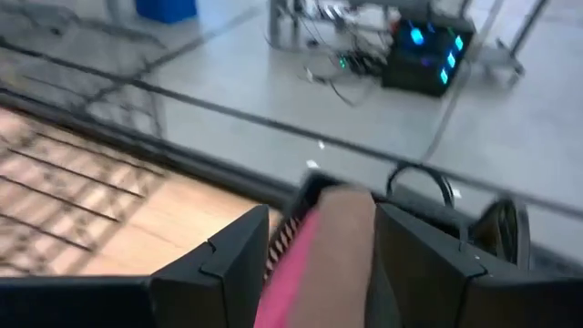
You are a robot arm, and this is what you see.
- Say the depth of point <541, 149>. A rough figure will do.
- 1.8 m
- Checking: how far is point <217, 108> from my camera right now? A rough figure will do.
- 1.8 m
- What's the camera's distance to point <502, 72>? A rough figure will do.
- 2.5 m
- What's the camera's distance to point <508, 76>? A rough figure will do.
- 2.5 m
- Need the closer of point <158, 76> and point <370, 226> to the camera.
- point <370, 226>
- Distance between point <541, 149> and point <508, 76> please
A rough figure will do.
- 1.0 m
- What's the range from the camera to point <117, 21>? A rough figure will do.
- 2.7 m
